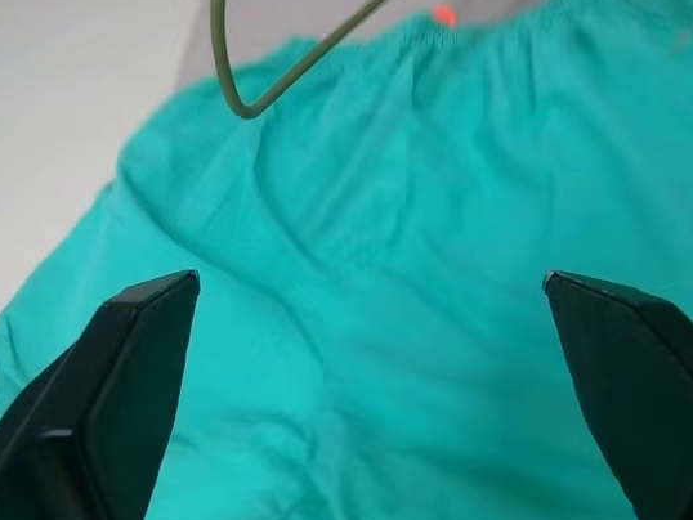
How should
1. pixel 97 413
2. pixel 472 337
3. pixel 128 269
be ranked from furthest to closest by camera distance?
pixel 128 269, pixel 472 337, pixel 97 413

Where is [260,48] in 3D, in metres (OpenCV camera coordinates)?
(-0.066, -0.162, 0.385)

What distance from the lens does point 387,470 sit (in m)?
0.191

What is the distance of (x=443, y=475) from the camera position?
0.185 meters

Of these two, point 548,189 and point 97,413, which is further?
point 548,189

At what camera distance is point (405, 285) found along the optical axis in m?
0.235

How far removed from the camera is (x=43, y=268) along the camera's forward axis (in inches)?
12.41

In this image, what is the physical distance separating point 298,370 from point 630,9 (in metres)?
0.249

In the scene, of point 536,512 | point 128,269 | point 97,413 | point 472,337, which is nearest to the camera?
point 97,413

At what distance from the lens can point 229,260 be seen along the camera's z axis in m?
0.263

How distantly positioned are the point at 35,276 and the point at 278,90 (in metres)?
0.196

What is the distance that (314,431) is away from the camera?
0.677 feet

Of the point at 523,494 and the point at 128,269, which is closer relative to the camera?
the point at 523,494

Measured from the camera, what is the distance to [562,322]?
0.333 feet

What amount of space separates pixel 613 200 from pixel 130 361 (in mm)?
219

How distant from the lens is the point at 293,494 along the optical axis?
0.196 metres

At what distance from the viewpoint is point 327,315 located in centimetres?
23.5

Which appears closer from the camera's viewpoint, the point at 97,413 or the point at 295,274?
the point at 97,413

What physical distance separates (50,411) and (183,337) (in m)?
0.035

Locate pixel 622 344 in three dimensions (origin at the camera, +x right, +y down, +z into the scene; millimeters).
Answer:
(43, 13, 81)

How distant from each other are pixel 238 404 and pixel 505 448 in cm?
11.2

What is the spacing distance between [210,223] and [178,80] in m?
0.184

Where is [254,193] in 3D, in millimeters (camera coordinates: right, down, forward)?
(-51, -36, 276)
